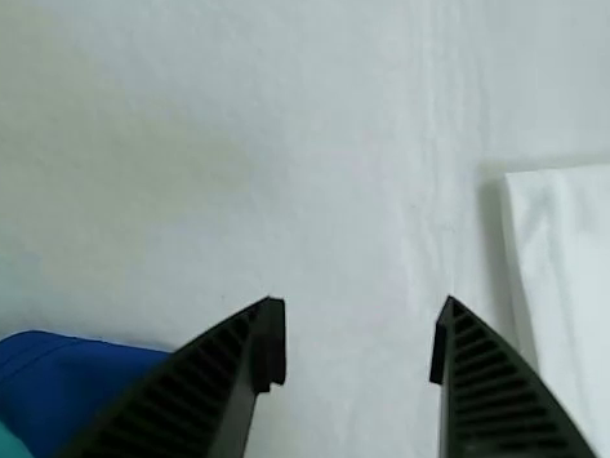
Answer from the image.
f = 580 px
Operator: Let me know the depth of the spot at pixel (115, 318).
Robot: About 0.222 m.
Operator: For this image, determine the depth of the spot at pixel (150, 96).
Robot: About 0.206 m.
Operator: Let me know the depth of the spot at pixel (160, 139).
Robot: About 0.208 m.
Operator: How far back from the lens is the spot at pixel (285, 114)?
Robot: About 0.199 m.
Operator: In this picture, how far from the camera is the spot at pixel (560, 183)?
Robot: About 0.187 m.
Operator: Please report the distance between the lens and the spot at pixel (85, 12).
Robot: About 0.205 m.
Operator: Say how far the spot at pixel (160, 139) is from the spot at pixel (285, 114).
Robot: About 0.046 m.
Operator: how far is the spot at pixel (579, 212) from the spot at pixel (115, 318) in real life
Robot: About 0.169 m.
